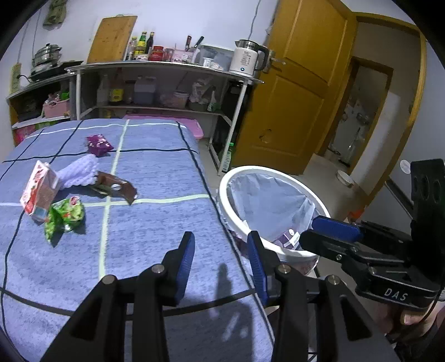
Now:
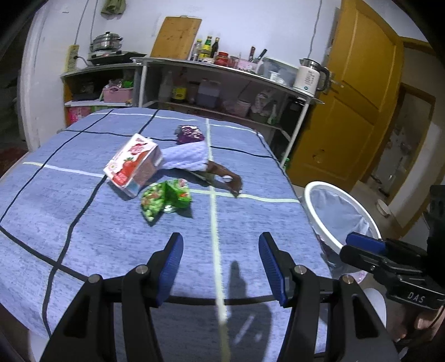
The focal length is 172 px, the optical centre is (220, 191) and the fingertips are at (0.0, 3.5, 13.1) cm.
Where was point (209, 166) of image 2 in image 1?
[98, 178]
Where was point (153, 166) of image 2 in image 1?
[52, 189]
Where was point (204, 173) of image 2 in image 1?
[97, 186]
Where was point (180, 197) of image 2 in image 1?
[65, 217]
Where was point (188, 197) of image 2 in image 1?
[76, 214]
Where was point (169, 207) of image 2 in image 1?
[67, 226]
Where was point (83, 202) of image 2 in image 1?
[12, 232]
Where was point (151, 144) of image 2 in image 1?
[45, 170]
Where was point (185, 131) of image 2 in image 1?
[90, 142]
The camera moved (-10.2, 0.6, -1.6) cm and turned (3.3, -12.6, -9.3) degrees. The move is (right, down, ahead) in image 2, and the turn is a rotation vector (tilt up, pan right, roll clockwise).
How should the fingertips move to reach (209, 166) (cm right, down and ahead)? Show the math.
Same point in image 1: (98, 178)
Lens distortion: too large to triangulate
Estimated depth ≈ 24.4 cm
Right of the camera = (x − centre x) × depth / focal length = (209 − 220) × 24.4 / 172 = -1.6 cm
Down from the camera = (y − centre y) × depth / focal length = (166 − 191) × 24.4 / 172 = -3.5 cm
Offset = (right, down, depth) − fingertips = (-1.6, -3.5, 24.4) − (0.0, 3.5, 13.1) = (-1.6, -7.0, 11.3) cm
Between the fingers? no
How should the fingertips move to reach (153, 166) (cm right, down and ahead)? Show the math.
Same point in image 1: (52, 189)
Lens distortion: too large to triangulate
Estimated depth ≈ 21.1 cm
Right of the camera ≈ -8.7 cm
Down from the camera ≈ -3.3 cm
Offset = (right, down, depth) − fingertips = (-8.7, -3.3, 21.1) − (0.0, 3.5, 13.1) = (-8.7, -6.8, 8.0) cm
Between the fingers? no
